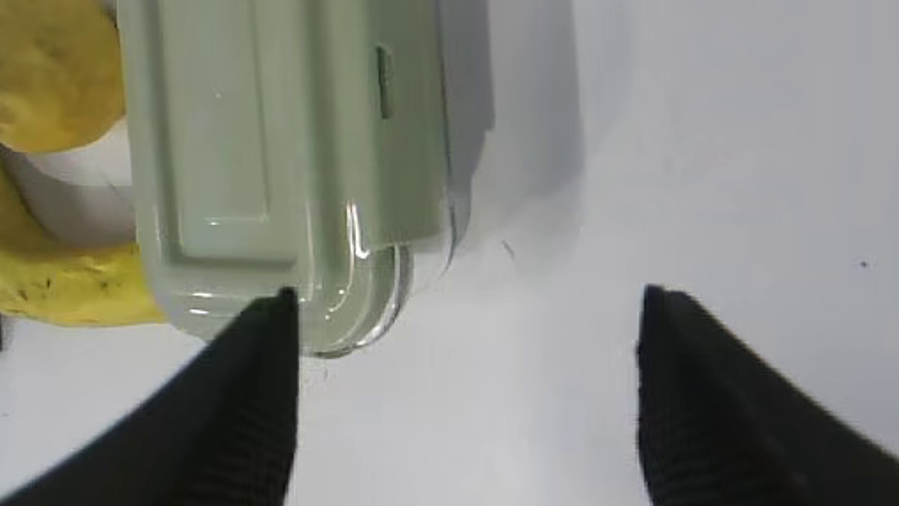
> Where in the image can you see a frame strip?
not in view
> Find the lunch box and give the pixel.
(284, 75)
